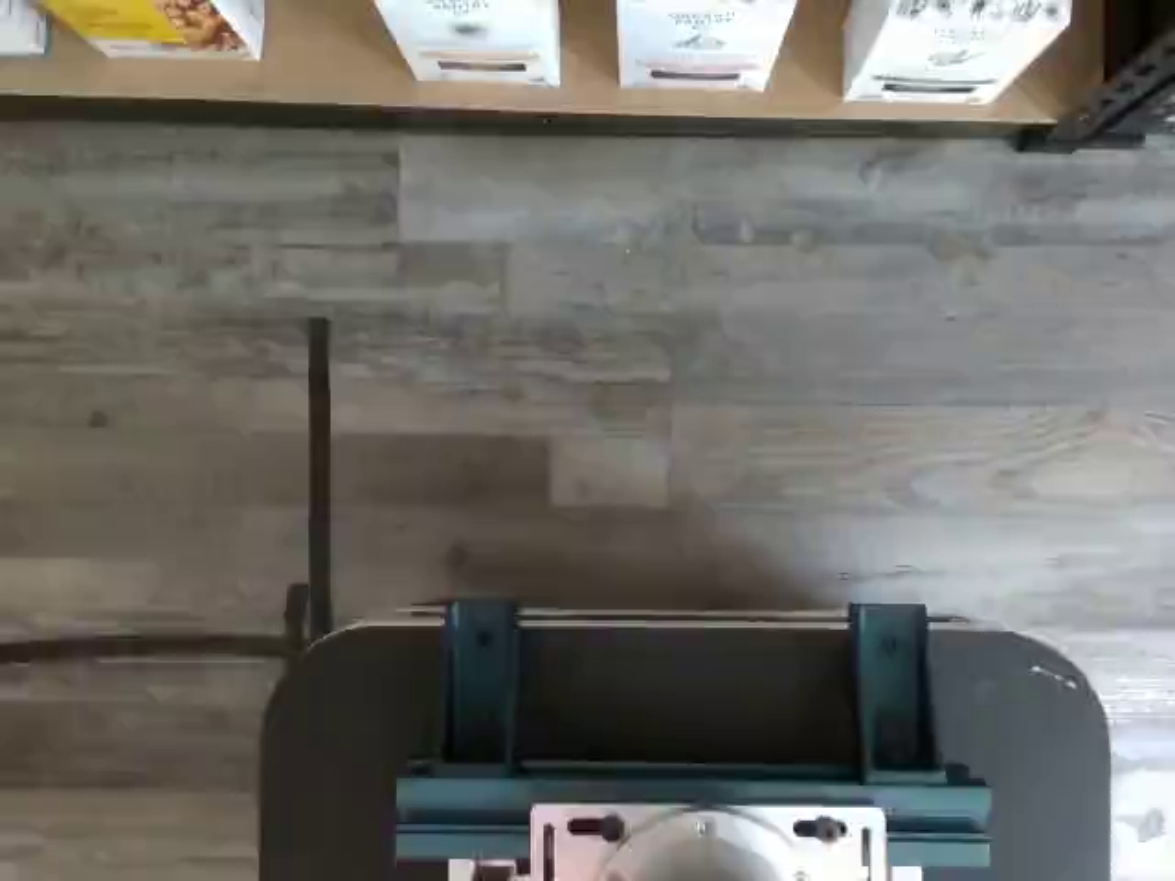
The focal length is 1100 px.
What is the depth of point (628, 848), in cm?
59.3
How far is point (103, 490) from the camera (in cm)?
101.1
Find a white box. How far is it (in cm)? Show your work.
Position in the image: (911, 50)
Edge pixels: (845, 52), (1041, 52)
Span in the image = 1041 - 845 = 196 px
True span: about 15.0 cm
Depth = focal length * true span / span in the image = 1100 * 15.0 / 196 = 84.2 cm
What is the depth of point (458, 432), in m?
1.00
